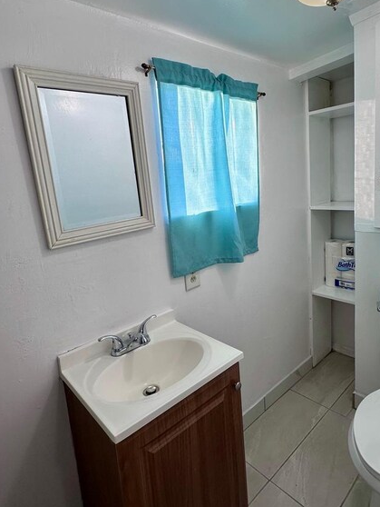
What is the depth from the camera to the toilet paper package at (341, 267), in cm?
219.3
